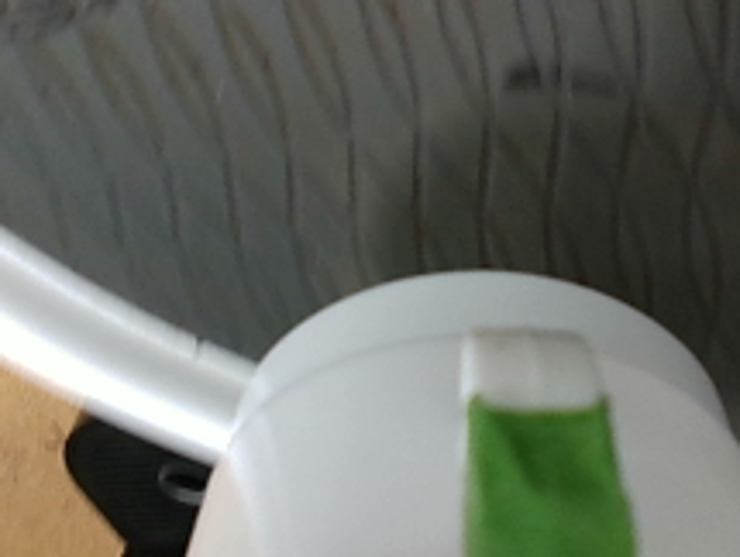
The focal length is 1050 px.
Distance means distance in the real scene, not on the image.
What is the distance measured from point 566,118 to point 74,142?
2.88 inches

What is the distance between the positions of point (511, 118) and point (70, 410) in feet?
1.414

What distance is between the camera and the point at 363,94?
0.143 meters

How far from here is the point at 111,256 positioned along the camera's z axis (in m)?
0.175

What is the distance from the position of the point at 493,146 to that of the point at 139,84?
0.166 feet

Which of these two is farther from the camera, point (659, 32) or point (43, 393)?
point (43, 393)

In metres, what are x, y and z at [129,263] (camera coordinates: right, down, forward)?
(-0.040, -0.003, 0.175)

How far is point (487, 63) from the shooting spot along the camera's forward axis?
13.5 cm

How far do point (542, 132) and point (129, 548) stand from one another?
1.520 ft

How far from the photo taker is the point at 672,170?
0.141 meters

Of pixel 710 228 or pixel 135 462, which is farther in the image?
pixel 135 462

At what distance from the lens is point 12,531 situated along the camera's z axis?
0.628 metres

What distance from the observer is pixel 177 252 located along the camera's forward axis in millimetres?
172

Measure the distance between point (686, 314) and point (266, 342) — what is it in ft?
0.232

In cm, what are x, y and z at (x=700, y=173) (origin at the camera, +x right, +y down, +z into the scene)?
(4.5, -1.4, 14.1)

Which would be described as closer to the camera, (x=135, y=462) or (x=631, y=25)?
(x=631, y=25)

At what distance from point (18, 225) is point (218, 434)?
0.049 metres

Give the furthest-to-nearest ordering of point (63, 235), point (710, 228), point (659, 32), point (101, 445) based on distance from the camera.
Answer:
point (101, 445) > point (63, 235) > point (710, 228) > point (659, 32)

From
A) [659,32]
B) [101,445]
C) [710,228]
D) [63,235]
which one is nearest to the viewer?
[659,32]

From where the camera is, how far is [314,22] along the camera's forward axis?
5.36 inches

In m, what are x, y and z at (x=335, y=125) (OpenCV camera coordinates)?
(-0.005, -0.022, 0.148)

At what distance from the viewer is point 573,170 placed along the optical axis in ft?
0.475

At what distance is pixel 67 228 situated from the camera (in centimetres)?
17.2
